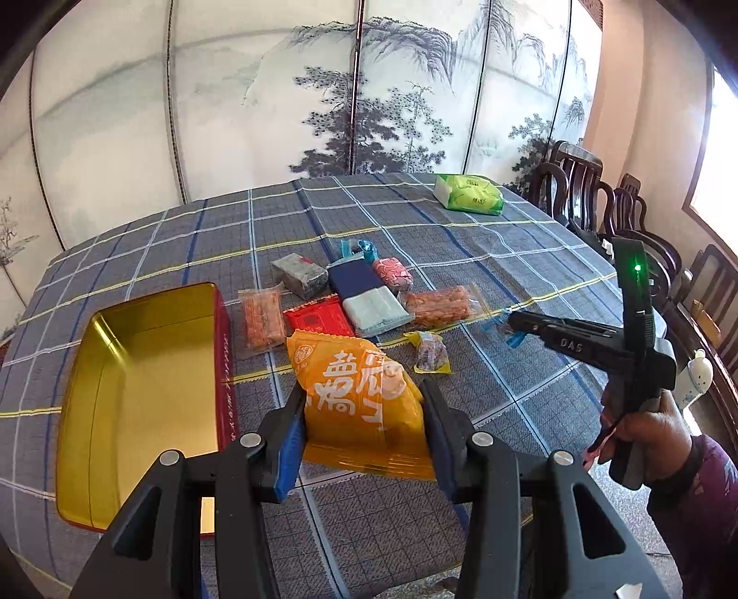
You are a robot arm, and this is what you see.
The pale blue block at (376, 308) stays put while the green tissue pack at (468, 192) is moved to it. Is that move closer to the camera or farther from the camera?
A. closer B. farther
A
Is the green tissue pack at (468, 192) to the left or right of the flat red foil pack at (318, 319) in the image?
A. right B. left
A
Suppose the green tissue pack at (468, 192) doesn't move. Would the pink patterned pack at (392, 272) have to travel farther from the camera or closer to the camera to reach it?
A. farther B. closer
A
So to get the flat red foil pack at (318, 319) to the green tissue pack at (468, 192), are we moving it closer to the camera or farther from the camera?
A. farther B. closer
A
